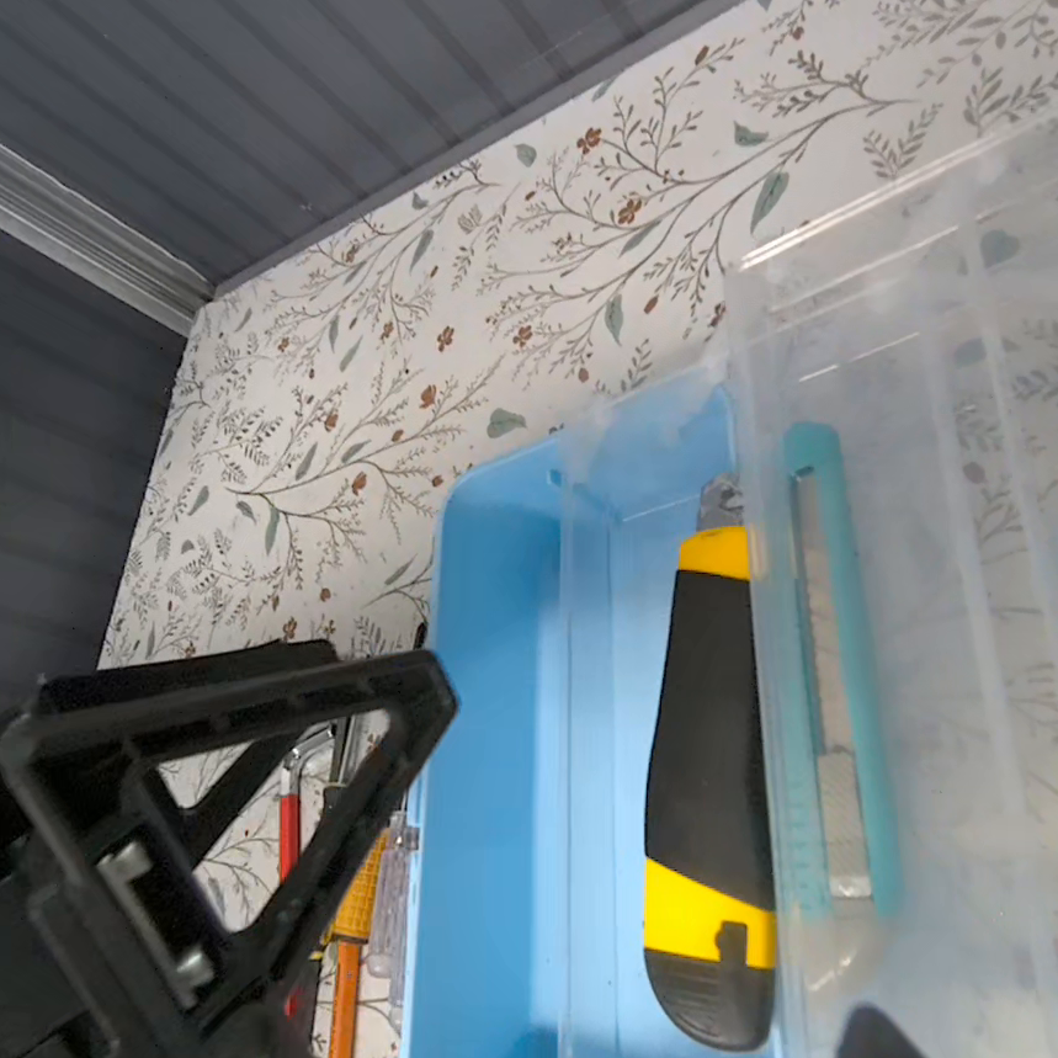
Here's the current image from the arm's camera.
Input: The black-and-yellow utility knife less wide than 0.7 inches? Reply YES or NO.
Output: NO
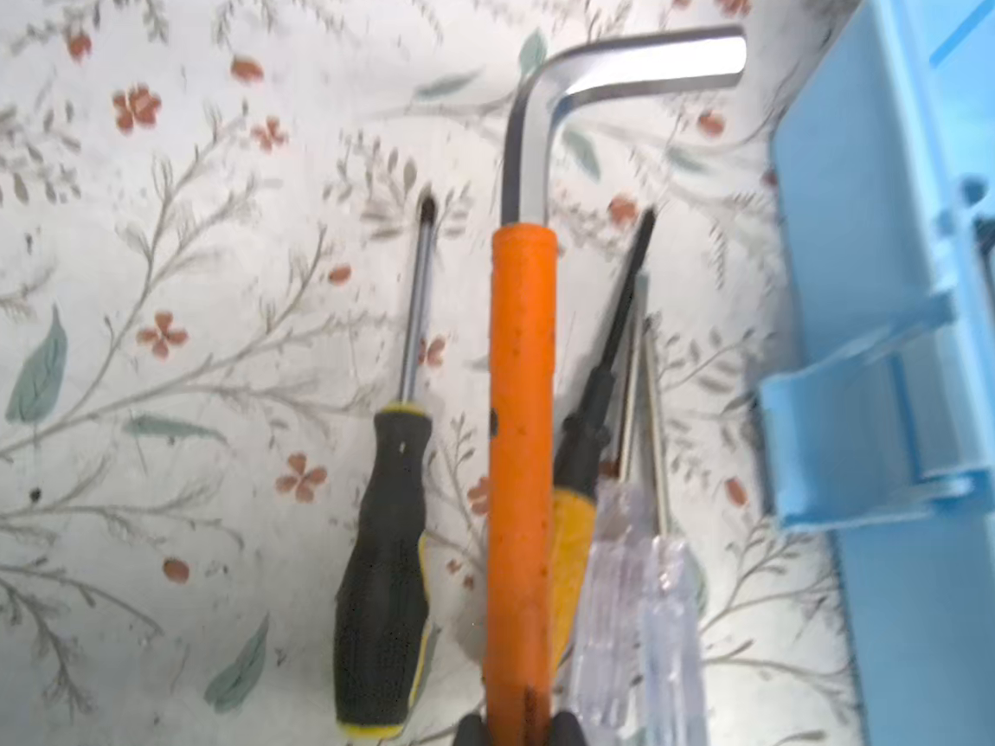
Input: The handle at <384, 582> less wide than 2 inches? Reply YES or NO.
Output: YES
